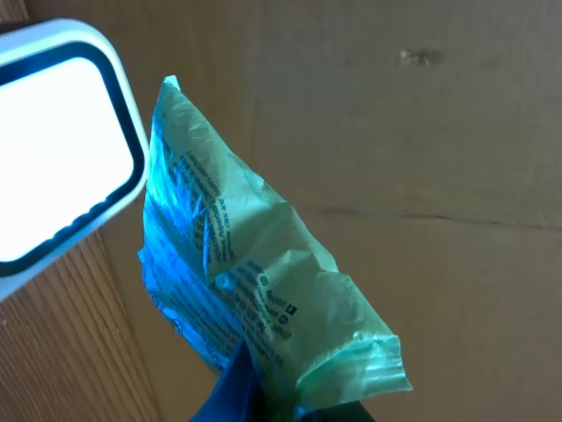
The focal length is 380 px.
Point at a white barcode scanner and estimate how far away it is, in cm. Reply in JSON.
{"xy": [29, 150], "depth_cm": 14.4}
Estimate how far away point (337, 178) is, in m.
0.244
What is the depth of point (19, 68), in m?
0.133
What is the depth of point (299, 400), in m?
0.061
